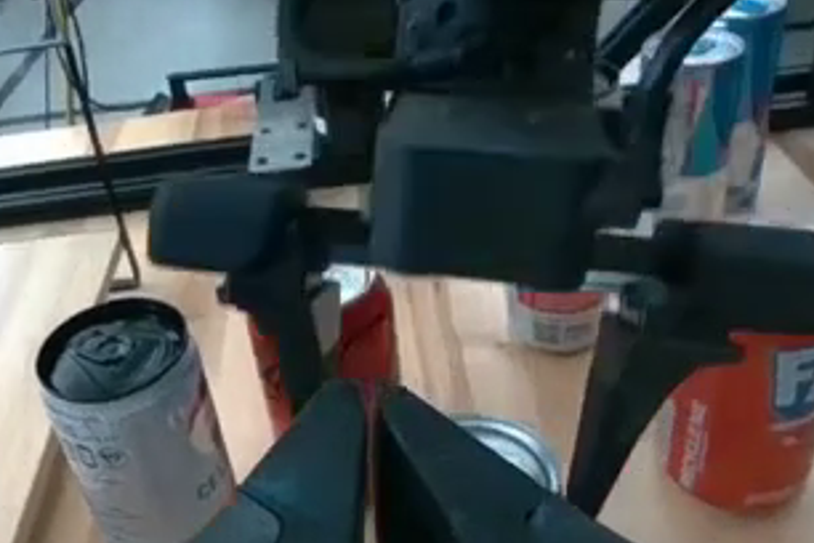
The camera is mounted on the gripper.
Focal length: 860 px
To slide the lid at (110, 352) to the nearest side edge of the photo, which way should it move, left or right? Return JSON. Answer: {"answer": "left"}
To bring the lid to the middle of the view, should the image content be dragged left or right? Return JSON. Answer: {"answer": "right"}
